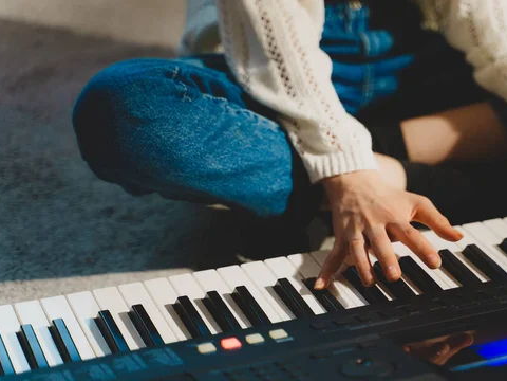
For the piano key at 39,328, is its width over 0.01 meters? Answer: yes
will need to grip the white piano key at 314,271, how wide is it Answer: 0.02 meters
Distance of the piano key at 39,328 relative to the sweater cuff at 339,163? Answer: 0.39 meters
Estimate how far the jeans leg at 189,140 lies from the black piano key at 485,262 in the physical scene. Answer: 0.35 meters
